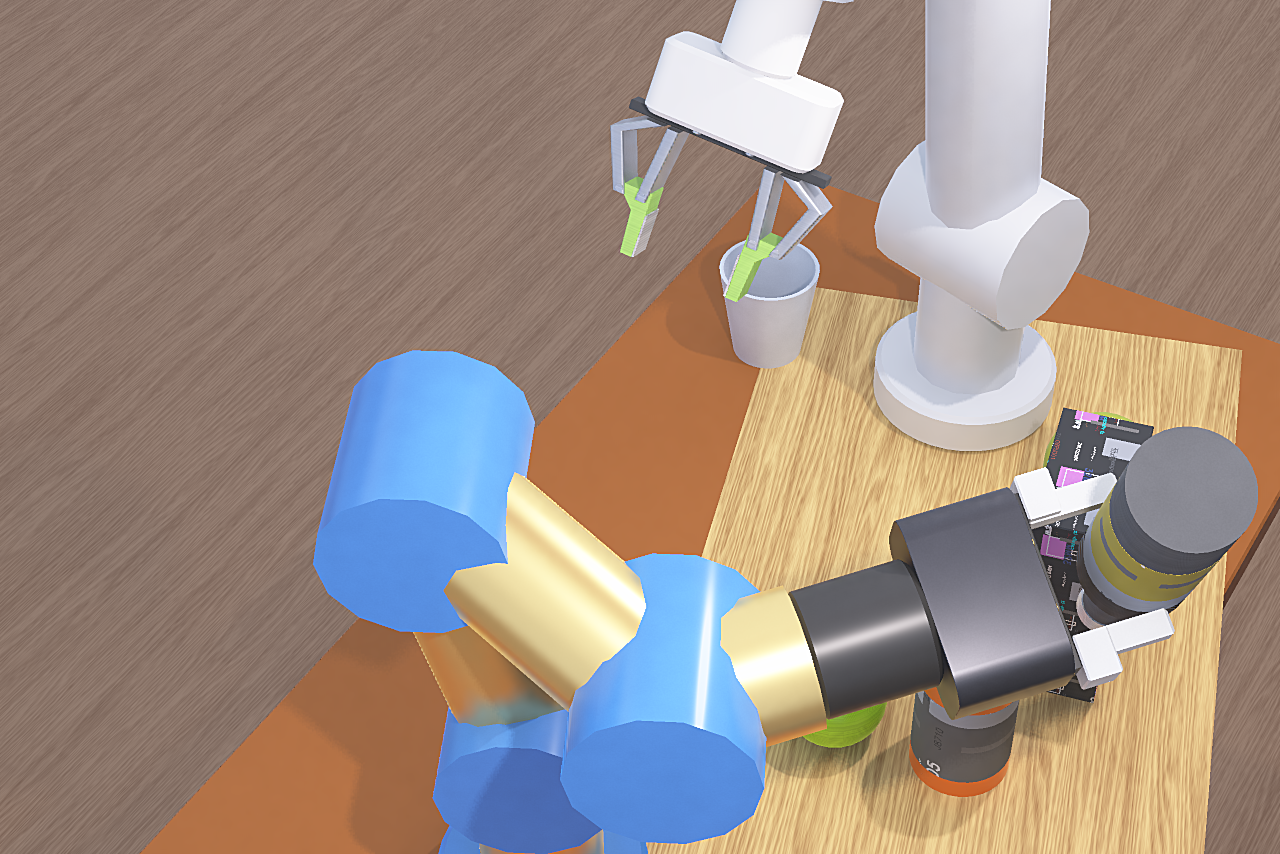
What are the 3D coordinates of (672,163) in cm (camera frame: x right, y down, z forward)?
(1.9, -15.8, 129.8)

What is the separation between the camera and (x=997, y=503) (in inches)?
42.31

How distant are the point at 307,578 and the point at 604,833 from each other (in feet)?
4.94

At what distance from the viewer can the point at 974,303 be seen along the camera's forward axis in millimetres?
1517

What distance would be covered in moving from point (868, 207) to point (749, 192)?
1528 mm

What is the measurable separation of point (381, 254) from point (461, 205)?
0.16 metres

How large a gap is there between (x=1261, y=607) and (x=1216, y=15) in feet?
4.41

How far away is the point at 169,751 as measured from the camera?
101.57 inches

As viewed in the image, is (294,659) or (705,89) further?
(294,659)

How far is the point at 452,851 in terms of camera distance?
4.325 ft

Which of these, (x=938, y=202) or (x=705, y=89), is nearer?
(x=705, y=89)

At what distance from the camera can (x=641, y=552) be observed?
154.3 centimetres

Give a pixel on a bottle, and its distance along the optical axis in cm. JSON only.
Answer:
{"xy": [1164, 525], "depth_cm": 97.8}

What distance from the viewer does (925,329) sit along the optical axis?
1.59 m

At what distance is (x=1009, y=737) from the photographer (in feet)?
4.47

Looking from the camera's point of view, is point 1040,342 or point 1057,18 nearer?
point 1040,342

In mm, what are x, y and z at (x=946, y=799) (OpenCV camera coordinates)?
(195, 237, 1383)

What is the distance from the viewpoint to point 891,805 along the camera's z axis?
4.529 ft
